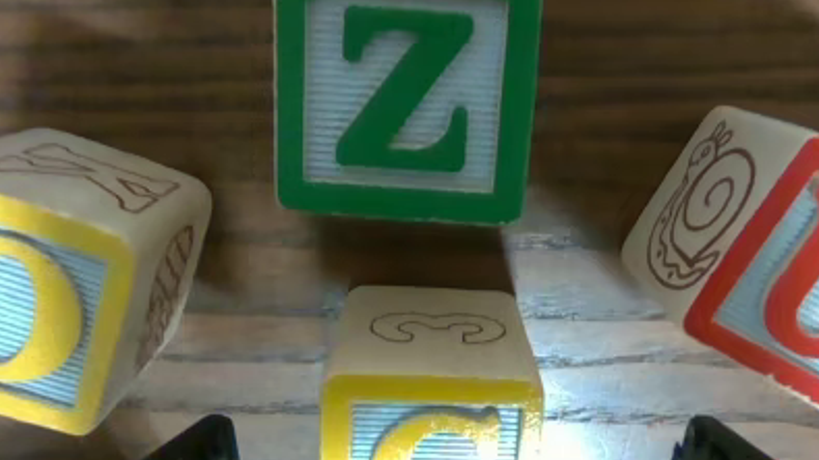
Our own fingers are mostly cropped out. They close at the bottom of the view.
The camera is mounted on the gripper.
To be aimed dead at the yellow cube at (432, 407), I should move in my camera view up.
